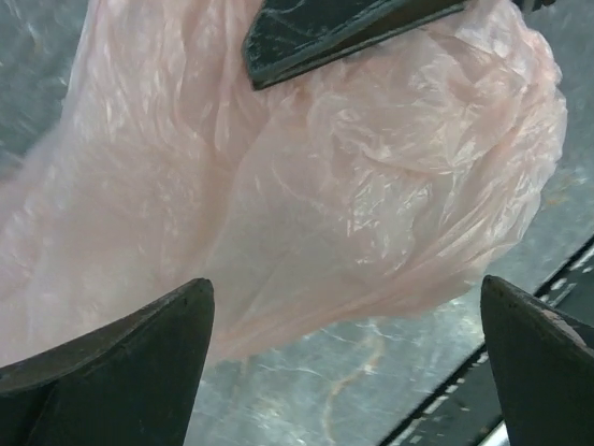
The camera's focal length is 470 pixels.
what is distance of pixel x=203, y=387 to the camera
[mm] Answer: 291 mm.
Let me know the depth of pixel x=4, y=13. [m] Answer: 0.282 m.
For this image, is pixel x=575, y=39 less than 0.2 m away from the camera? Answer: No.
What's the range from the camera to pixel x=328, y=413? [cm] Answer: 29.8 cm.
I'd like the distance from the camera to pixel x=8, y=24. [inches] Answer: 11.1 in.
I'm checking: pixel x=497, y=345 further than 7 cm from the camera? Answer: Yes.
